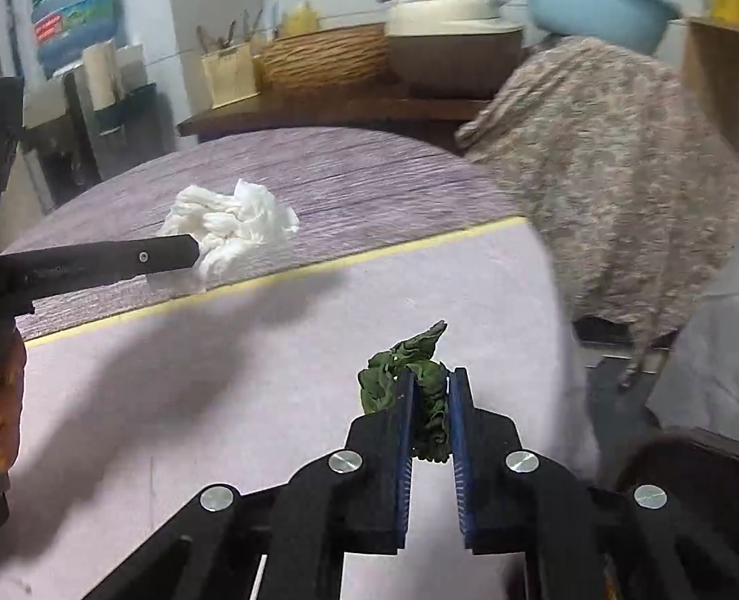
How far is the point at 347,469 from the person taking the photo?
0.077 m

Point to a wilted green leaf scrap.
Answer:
(431, 385)

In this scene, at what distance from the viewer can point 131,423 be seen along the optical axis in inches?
8.77

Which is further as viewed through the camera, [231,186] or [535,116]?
[535,116]

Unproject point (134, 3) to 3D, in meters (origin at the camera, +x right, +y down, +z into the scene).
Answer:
(-0.715, -0.810, 0.822)

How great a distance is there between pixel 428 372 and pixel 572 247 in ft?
2.419

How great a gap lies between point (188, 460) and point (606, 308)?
881 mm

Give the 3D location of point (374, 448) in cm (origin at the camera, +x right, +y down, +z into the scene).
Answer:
(0.1, 3.2, 8.7)

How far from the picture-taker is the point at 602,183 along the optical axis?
25.50 inches

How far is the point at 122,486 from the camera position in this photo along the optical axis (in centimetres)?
18.8

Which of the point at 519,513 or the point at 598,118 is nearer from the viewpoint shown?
the point at 519,513

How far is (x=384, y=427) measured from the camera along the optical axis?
0.093m

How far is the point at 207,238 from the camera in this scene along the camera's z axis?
229 mm

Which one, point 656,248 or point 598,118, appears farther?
point 656,248

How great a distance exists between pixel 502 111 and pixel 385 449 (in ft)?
2.320

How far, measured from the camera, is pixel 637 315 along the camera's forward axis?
79.2 centimetres

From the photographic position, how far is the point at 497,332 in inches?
9.35

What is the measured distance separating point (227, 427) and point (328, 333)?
86mm
